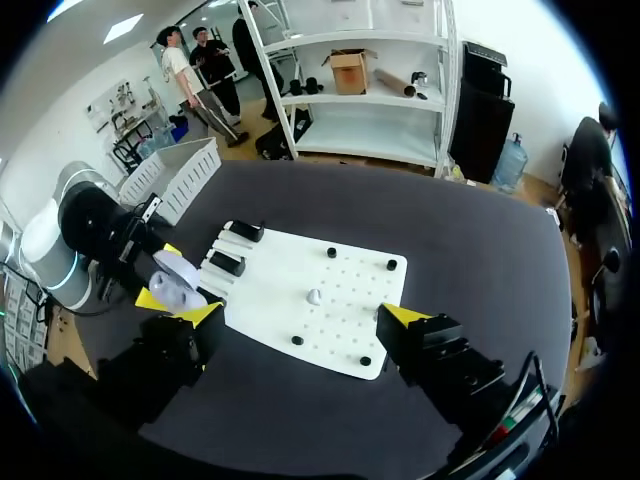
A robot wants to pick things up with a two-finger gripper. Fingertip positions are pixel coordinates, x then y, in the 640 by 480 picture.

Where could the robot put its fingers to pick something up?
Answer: [[302, 303], [331, 302]]

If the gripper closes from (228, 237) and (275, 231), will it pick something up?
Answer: Yes

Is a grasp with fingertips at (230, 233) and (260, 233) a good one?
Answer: No

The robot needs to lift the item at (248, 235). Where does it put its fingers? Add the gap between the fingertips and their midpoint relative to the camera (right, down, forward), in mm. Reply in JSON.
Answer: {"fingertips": [[244, 246], [255, 224]], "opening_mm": 42, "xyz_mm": [-90, 3, 324]}

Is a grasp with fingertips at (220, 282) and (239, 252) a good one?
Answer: Yes

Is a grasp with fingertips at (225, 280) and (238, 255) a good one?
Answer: Yes

